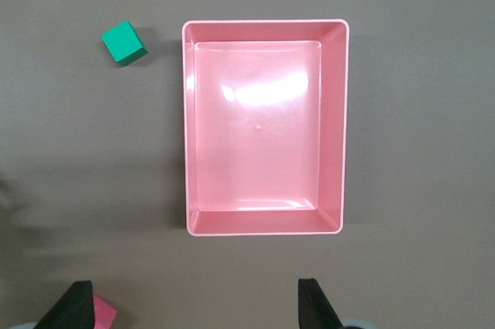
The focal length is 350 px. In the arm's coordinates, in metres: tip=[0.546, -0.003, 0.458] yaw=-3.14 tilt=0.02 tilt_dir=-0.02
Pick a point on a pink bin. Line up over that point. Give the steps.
Pink bin: at (190, 120)
Spot straight below the gripper: (216, 161)
Gap right in the picture ≈ -0.039 m
Gap up in the picture ≈ 0.073 m
Picture right, in the arm's axes = (cos(yaw), sin(yaw)) = (cos(-3.14), sin(-3.14)) = (-1.000, -0.002)
Picture up, in the arm's axes = (-sin(yaw), cos(yaw)) = (0.002, -1.000)
Move = gap right × picture right + gap up × picture up = -0.039 × (-1.000, -0.002) + 0.073 × (0.002, -1.000) = (0.039, -0.073) m
Target = tip + move = (0.546, -0.003) + (0.039, -0.073) = (0.585, -0.076) m
Distance to move = √(0.039² + (-0.073)²) = 0.083 m
Already lined up (within 0.02 m)? 0.083 ≥ 0.02, so no
